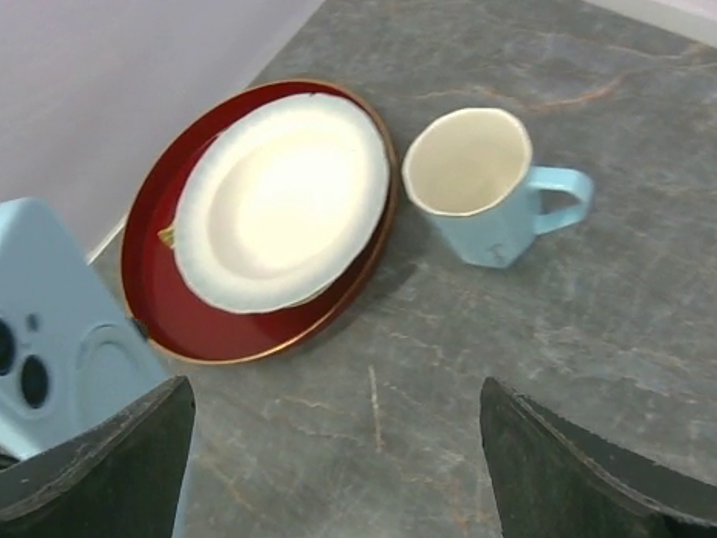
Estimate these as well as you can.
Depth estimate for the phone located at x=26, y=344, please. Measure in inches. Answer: The depth is 7 inches.
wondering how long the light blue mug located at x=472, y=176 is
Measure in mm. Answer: Estimated 113 millimeters.
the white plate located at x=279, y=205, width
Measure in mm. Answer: I'd say 207 millimeters.
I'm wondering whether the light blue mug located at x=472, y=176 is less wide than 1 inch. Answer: No.
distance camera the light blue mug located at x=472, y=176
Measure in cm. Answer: Roughly 41 centimeters from the viewpoint.
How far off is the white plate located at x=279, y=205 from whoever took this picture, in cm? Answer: I'd estimate 54 centimeters.
